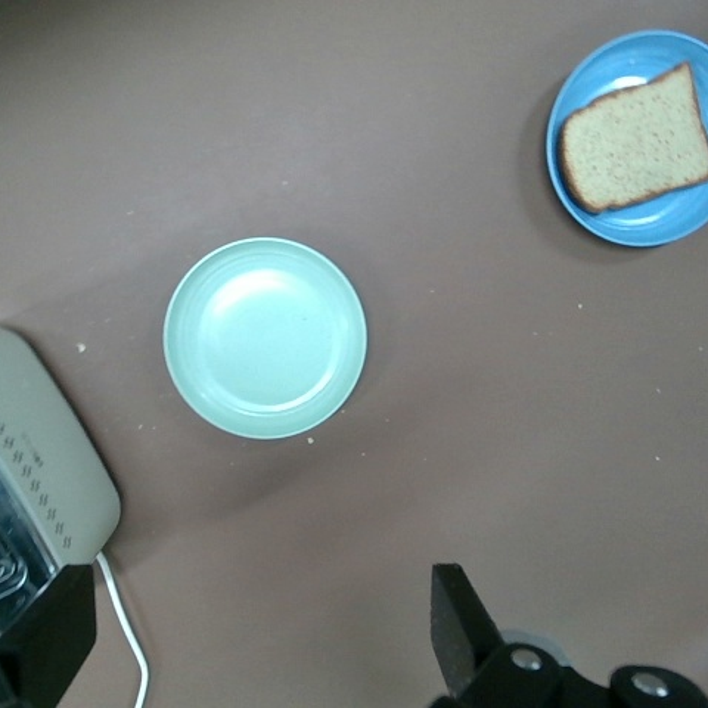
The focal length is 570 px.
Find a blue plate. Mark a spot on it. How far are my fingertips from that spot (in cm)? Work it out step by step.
Where the fingertips would meet: at (265, 576), depth ≈ 16.4 cm
Blue plate: at (636, 58), depth ≈ 55.5 cm
Forward = object depth - fingertip depth = 55.5 - 16.4 = 39.1 cm
Right of the fingertips ≈ 33.9 cm
Down from the fingertips ≈ -35.9 cm
Total distance = sqrt(forward^2 + right^2 + down^2) = sqrt(39.1^2 + 33.9^2 + (-35.9)^2) = 63.0 cm
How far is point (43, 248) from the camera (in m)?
0.567
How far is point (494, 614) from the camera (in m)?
0.639
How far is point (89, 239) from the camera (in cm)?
56.8
